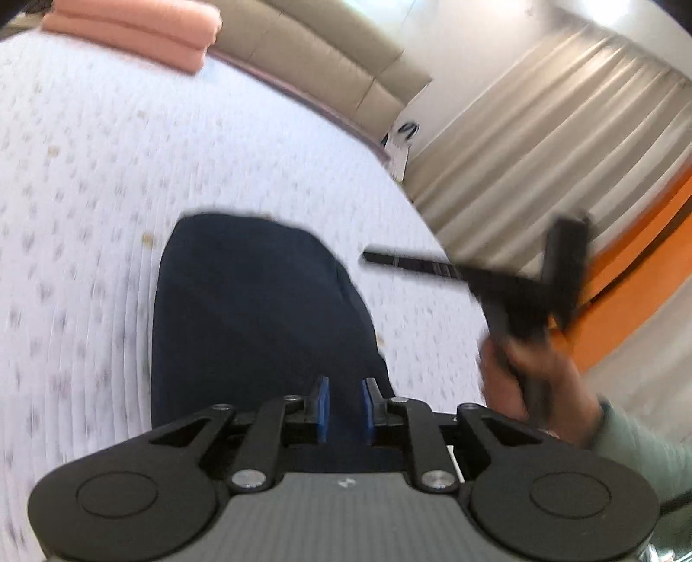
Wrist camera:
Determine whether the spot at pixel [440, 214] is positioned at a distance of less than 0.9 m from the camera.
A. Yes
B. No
B
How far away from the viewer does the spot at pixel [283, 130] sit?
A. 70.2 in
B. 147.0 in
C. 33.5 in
C
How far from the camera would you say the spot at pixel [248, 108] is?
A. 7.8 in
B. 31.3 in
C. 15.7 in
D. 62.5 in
B
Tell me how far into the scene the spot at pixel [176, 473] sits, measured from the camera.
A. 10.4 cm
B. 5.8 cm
B
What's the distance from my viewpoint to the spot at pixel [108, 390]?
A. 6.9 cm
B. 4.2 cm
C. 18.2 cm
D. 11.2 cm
C
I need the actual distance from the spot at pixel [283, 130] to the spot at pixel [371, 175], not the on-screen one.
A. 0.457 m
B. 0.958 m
A
